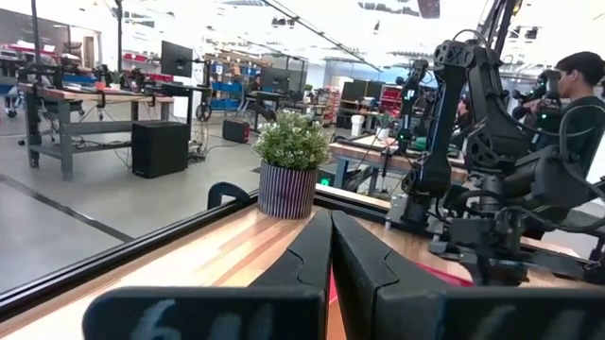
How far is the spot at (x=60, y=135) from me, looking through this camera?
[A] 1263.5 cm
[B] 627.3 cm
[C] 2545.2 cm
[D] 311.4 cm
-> [D] 311.4 cm
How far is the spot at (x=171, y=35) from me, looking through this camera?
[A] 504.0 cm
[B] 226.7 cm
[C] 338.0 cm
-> [A] 504.0 cm
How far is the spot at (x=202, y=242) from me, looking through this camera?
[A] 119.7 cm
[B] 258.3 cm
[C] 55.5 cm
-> [C] 55.5 cm
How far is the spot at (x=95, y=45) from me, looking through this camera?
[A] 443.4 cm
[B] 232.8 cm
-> [A] 443.4 cm
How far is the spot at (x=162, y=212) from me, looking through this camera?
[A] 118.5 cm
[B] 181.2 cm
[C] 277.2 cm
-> [C] 277.2 cm
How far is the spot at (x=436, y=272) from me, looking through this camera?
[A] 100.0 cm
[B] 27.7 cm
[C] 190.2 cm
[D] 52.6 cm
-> [D] 52.6 cm
